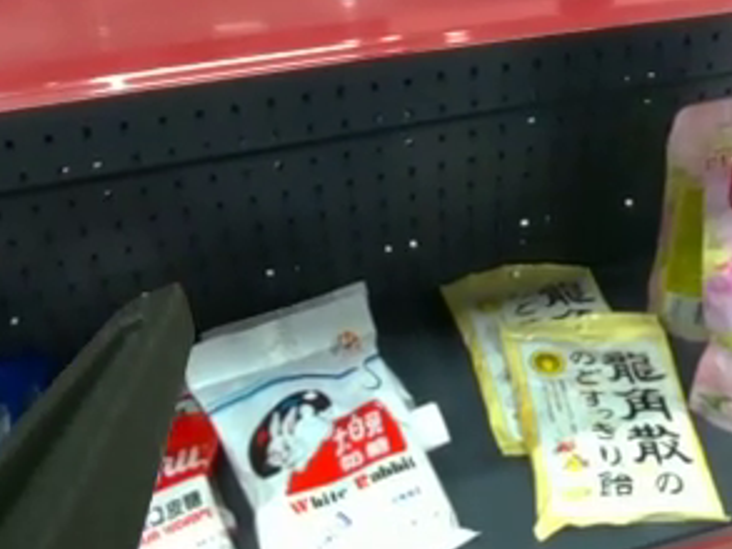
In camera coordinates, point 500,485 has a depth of 55.5 centimetres.
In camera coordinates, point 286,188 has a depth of 62.4 centimetres.
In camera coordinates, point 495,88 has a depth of 61.4 centimetres.
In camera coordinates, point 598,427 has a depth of 55.7 centimetres.
